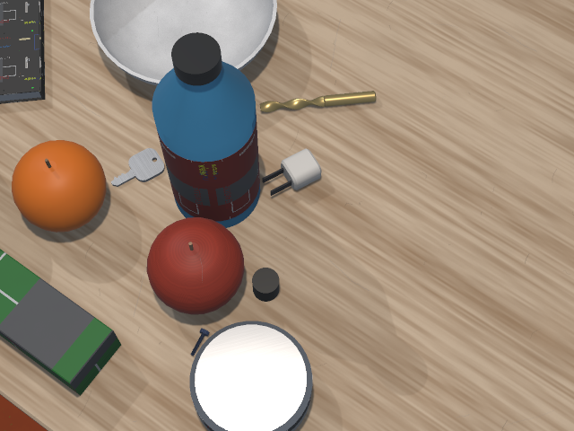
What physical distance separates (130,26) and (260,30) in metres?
0.112

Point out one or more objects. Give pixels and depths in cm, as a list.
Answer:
- can [251, 379]: 63.6 cm
- cap [265, 284]: 68.1 cm

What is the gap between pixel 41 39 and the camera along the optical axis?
2.561ft

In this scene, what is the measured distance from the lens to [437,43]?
2.595 ft

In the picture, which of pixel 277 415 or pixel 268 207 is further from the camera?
pixel 268 207

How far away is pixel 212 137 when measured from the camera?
23.44 inches

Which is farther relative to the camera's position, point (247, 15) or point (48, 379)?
point (247, 15)

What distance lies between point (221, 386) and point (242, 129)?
176mm

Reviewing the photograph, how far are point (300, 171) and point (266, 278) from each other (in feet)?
0.303

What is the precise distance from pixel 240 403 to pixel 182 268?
0.328ft

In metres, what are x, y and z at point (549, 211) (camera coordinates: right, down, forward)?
(0.206, -0.003, 0.727)

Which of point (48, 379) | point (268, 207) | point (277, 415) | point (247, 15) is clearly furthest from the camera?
point (247, 15)

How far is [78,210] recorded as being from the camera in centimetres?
67.7

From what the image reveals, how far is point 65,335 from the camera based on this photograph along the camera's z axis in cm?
64.7

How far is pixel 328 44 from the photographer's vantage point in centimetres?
79.0

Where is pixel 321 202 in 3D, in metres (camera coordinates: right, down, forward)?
(0.027, -0.010, 0.730)

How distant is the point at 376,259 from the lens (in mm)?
710

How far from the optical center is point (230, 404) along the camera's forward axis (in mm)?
629
